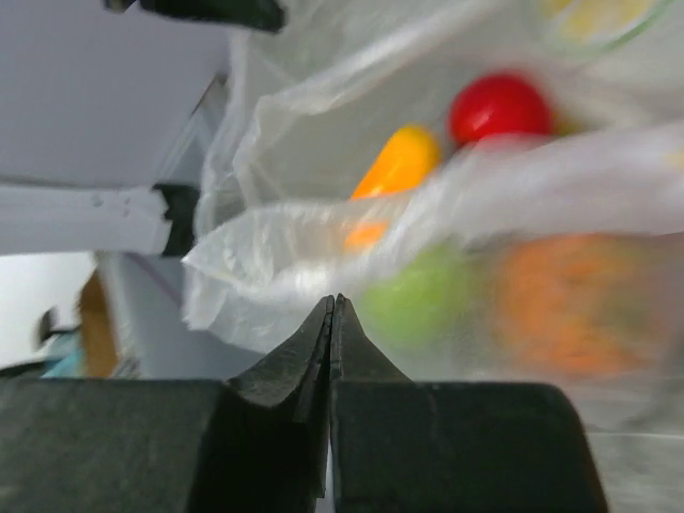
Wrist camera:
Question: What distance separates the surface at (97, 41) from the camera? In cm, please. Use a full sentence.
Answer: The z-distance from the camera to the surface at (97, 41) is 57.3 centimeters.

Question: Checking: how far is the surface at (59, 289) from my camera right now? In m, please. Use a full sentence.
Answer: Seen from the camera, the surface at (59, 289) lies at a depth of 1.538 meters.

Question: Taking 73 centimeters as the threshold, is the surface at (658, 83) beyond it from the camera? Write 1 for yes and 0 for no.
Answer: 0

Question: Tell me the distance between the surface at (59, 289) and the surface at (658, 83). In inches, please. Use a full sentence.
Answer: The distance from the surface at (59, 289) to the surface at (658, 83) is 71.3 inches.

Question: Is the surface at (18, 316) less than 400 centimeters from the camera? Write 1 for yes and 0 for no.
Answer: 1

